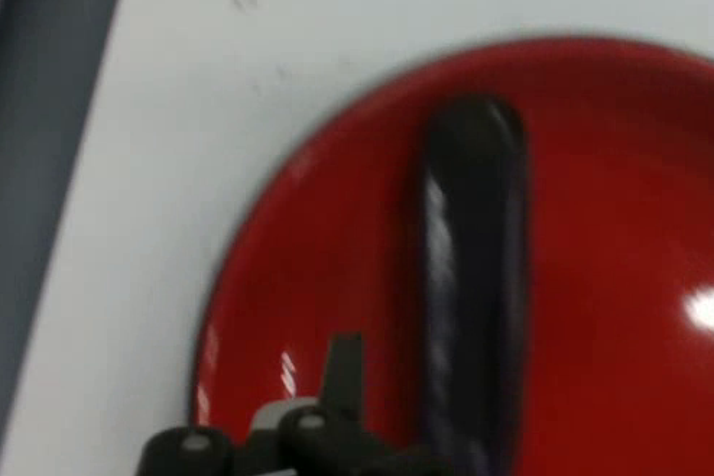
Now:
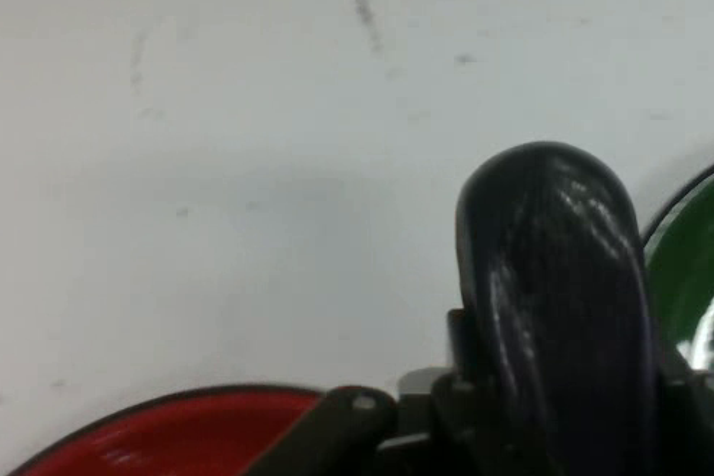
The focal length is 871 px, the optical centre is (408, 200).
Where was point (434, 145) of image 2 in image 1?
out of view
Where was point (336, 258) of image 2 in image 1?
out of view
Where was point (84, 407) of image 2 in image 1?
[367, 74]
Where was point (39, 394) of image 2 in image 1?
[322, 63]
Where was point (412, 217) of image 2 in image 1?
out of view
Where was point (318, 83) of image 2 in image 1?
out of view
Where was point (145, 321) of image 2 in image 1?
[417, 1]
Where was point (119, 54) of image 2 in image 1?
out of view
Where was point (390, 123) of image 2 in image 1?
out of view
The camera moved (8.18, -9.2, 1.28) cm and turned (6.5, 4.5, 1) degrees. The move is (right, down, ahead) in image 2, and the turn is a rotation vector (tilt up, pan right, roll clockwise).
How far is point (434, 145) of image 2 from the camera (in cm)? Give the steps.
Same point in image 1: out of view, so can't triangulate
Depth ≈ 39.4 cm
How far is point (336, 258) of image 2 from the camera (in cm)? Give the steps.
Same point in image 1: out of view, so can't triangulate
Depth ≈ 37.1 cm
